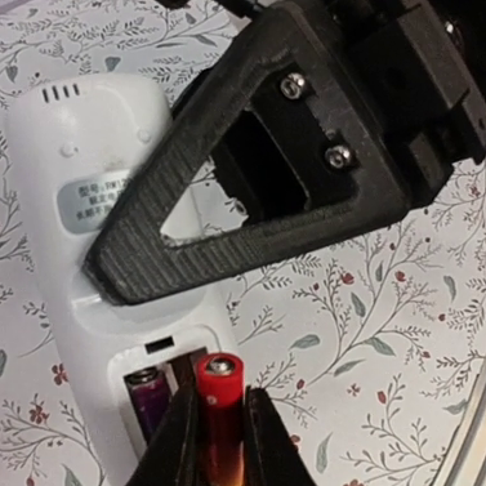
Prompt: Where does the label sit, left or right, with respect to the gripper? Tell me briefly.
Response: Left!

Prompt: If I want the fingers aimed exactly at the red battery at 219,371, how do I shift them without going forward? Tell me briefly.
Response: Just 0.001 meters left and 0.016 meters up.

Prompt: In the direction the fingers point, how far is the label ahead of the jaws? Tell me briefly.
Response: Something like 0.022 meters.

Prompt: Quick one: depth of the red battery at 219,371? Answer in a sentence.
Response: It's 0.085 meters away.

